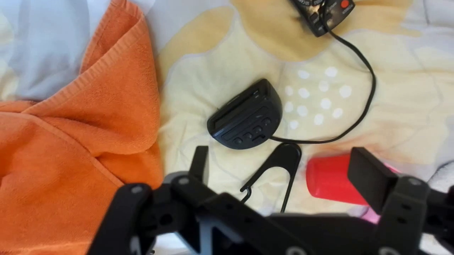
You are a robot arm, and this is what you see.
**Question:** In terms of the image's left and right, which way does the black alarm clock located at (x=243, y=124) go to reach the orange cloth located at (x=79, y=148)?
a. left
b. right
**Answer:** a. left

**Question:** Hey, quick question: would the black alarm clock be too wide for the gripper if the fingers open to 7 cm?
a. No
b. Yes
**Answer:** b. Yes

